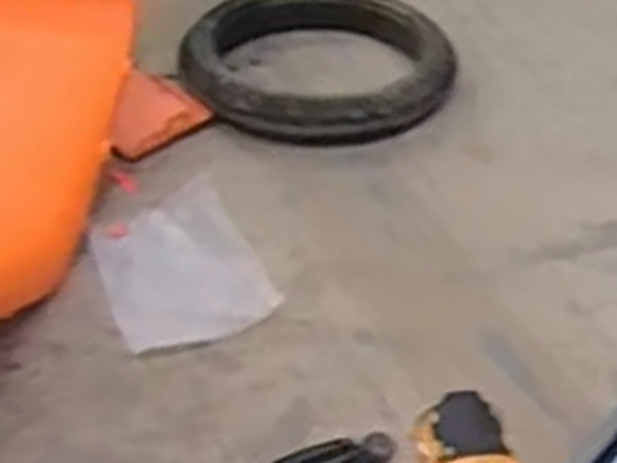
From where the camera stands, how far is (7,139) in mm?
1321

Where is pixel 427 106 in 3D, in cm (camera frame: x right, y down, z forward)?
(15.0, -15.8, 154.4)

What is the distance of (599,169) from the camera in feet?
4.806

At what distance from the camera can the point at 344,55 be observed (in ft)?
5.727

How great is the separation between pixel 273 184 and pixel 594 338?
407 mm

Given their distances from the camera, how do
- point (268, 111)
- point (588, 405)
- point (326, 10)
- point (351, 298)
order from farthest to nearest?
1. point (326, 10)
2. point (268, 111)
3. point (351, 298)
4. point (588, 405)

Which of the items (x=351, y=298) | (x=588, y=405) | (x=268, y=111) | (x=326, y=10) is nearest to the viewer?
(x=588, y=405)

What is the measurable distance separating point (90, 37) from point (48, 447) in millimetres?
497

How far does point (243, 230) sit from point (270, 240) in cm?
3.2

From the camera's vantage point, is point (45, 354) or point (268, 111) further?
point (268, 111)

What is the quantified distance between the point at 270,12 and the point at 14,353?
66.8 cm

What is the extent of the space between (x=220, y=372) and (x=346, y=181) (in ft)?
1.101

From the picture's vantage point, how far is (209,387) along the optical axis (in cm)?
116.4

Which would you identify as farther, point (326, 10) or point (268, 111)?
point (326, 10)

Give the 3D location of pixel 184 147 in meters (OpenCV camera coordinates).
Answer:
(-0.143, -0.097, 1.445)

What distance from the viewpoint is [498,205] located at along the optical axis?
4.601 ft

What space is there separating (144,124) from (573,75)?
0.612 m

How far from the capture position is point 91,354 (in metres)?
1.195

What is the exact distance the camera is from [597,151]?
1498 millimetres

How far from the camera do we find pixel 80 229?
1.332m

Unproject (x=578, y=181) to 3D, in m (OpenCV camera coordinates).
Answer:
(0.322, -0.060, 1.447)

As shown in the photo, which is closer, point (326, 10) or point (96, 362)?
point (96, 362)

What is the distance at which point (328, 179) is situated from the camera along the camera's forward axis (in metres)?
1.429
